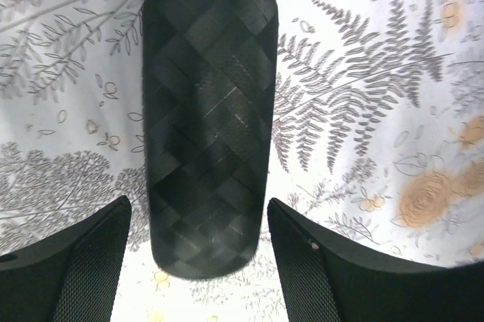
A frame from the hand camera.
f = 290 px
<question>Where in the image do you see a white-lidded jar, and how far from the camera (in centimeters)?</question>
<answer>I don't see a white-lidded jar.</answer>
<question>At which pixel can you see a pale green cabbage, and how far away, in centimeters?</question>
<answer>I can't answer that: there isn't a pale green cabbage in the photo.</answer>
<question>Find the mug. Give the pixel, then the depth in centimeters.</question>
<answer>I can't see the mug here.</answer>
